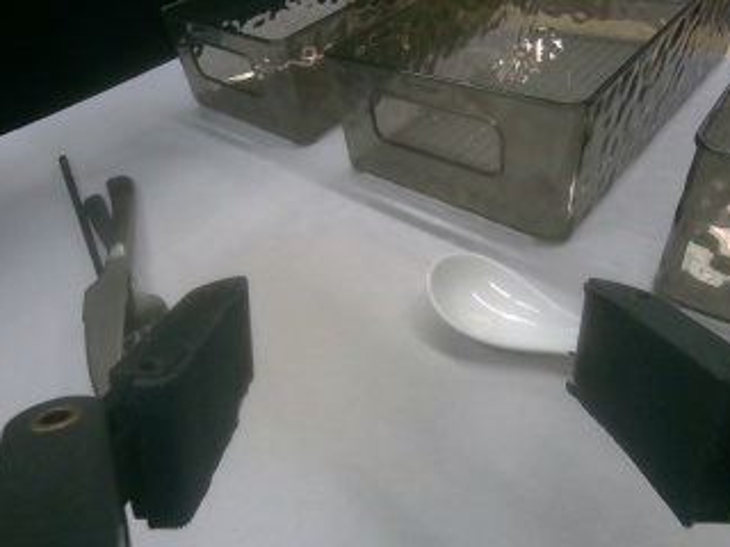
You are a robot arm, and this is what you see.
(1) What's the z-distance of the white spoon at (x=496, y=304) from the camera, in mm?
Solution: 222 mm
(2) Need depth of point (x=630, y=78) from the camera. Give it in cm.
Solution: 22.2 cm
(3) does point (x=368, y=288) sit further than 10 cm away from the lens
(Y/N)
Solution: Y
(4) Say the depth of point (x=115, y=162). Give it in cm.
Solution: 38.9 cm
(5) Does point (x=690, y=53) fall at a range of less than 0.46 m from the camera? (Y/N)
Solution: Y
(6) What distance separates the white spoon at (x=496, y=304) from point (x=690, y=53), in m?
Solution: 0.199 m
